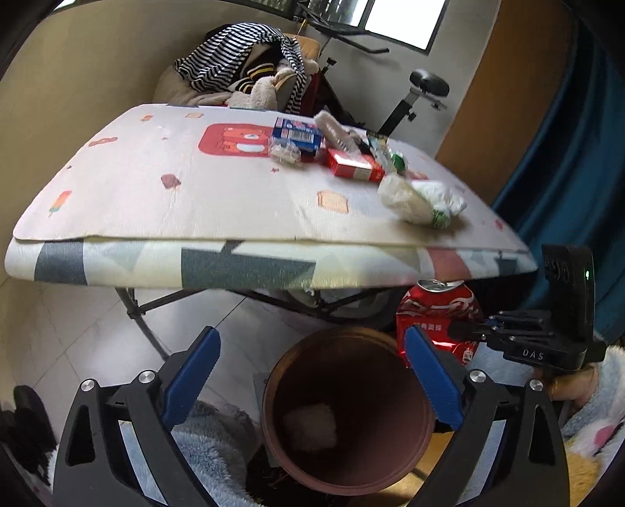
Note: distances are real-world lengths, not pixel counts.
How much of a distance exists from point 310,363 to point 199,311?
42.9 cm

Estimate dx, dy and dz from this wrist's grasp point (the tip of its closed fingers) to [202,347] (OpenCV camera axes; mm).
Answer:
(-47, 4, -38)

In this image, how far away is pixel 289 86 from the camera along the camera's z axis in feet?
2.25

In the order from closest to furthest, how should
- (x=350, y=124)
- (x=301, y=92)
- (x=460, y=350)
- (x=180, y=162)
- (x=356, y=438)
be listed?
(x=460, y=350) < (x=180, y=162) < (x=356, y=438) < (x=301, y=92) < (x=350, y=124)

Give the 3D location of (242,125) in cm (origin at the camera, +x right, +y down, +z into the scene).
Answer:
(-14.2, -27.9, 43.1)

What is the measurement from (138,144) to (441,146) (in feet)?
3.01

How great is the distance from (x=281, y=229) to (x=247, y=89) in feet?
2.54

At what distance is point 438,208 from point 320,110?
1138 mm

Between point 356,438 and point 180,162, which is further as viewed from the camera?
point 356,438

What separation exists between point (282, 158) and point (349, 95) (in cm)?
130.3

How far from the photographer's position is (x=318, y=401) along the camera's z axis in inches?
16.68

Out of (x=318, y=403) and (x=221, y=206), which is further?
(x=318, y=403)

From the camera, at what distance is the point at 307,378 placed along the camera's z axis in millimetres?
431

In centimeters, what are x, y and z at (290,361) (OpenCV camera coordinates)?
(-2.8, 13.9, 30.6)

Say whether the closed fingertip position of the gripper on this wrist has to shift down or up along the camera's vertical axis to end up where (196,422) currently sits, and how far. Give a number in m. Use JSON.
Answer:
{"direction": "down", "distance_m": 0.196}

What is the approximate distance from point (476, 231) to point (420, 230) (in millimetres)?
181

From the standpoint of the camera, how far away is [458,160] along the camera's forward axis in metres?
0.71

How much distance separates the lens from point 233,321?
67.3cm

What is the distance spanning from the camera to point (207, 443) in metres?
0.19

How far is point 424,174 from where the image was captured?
51.8 centimetres

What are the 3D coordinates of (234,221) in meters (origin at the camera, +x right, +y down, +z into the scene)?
(-0.074, -0.037, 0.225)

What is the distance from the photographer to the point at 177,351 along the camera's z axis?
1.829 ft

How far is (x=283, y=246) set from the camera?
22.2 centimetres

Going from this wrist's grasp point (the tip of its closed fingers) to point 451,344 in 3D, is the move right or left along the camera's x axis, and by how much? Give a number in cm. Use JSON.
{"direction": "right", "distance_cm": 14.2}

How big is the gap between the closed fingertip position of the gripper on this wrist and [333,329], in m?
0.24

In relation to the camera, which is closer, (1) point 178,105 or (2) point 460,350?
(2) point 460,350

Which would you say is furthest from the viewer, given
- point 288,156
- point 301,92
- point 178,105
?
point 301,92
